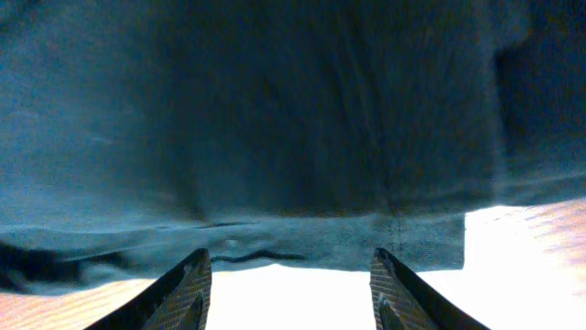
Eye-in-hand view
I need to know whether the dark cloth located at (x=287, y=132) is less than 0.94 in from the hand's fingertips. no
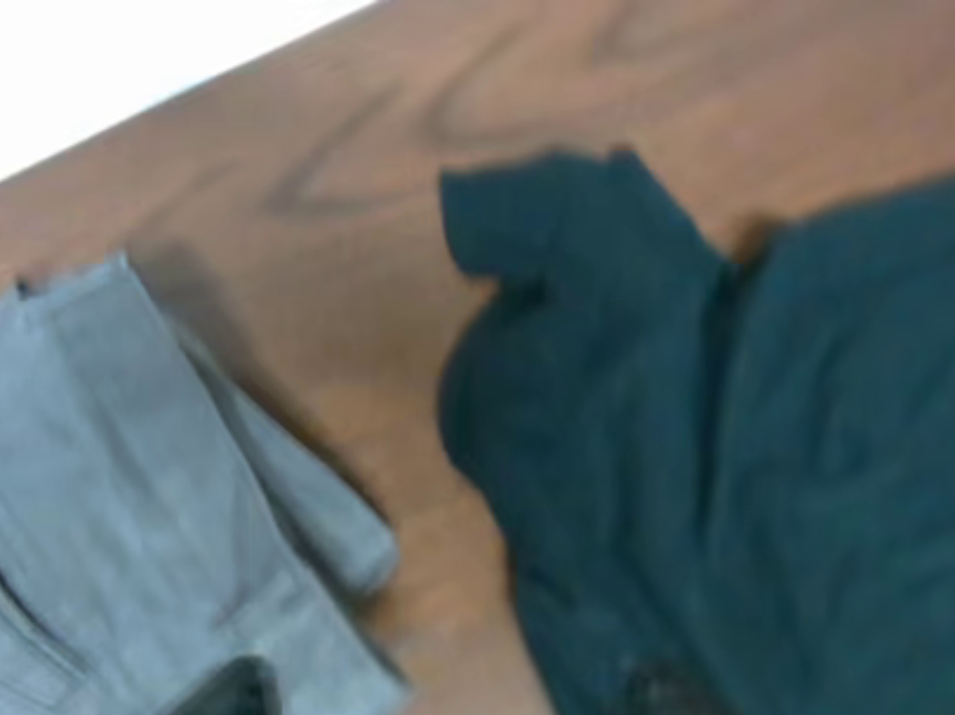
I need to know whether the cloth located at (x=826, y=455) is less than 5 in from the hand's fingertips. no
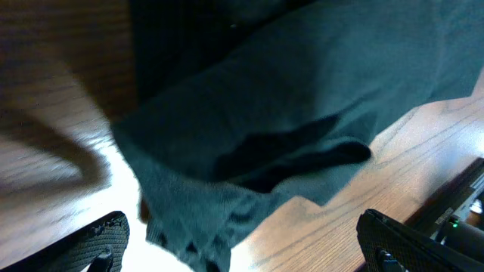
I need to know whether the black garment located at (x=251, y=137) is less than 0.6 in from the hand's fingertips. no
